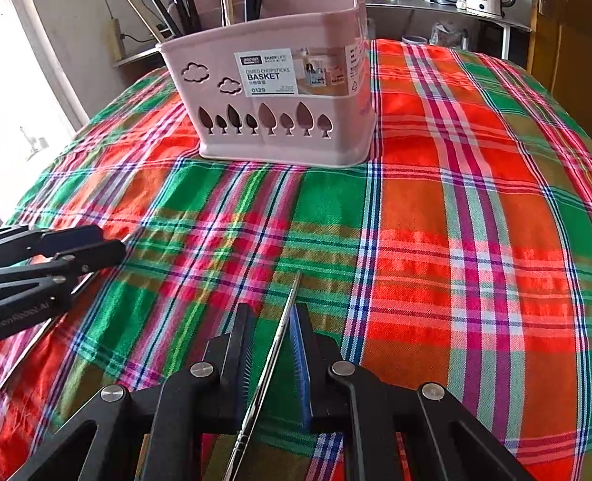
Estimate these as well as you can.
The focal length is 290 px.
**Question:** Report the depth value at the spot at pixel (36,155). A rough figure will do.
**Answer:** Roughly 2.42m.

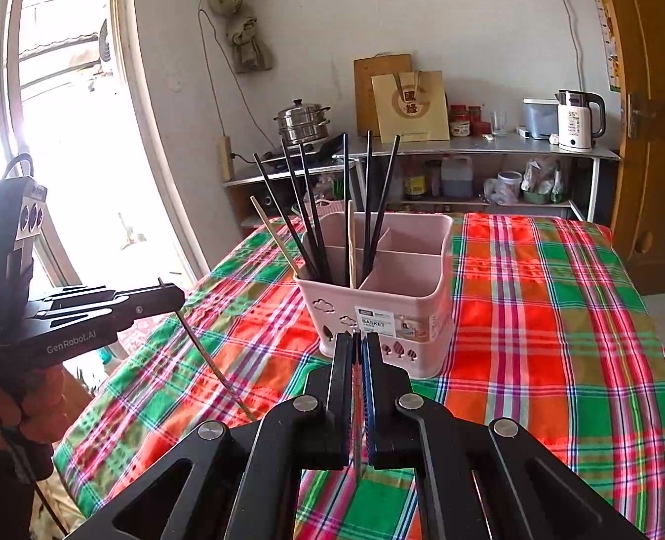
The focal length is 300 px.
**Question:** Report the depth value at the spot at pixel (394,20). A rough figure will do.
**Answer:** Roughly 1.13m.

